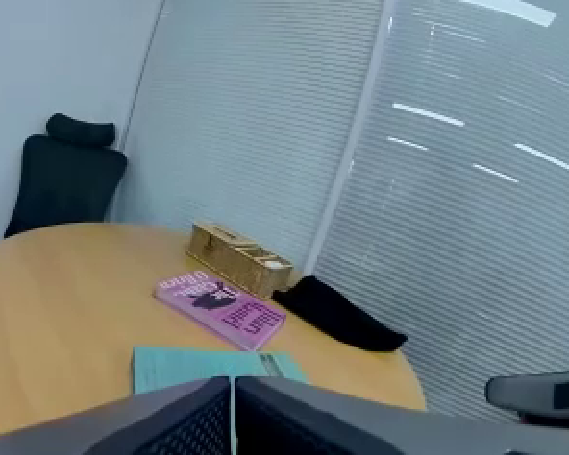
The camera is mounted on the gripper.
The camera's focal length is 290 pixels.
From this vantage point, how far off is the surface at x=295, y=404? Measure in centimetres. -> 8.0 centimeters
What's the spatial distance between the surface at x=373, y=191 and the surface at x=295, y=404? Measure in centimetres. -> 96.9 centimeters
For this image, determine the depth of the surface at x=10, y=415. Measure in centimetres. -> 17.9 centimeters
How far is the surface at x=373, y=191 from me, looking through this camera? Measure in centimetres. -> 98.5 centimeters
Is it the case that the surface at x=466, y=242 lies farther from the camera than the surface at x=24, y=417? -> yes
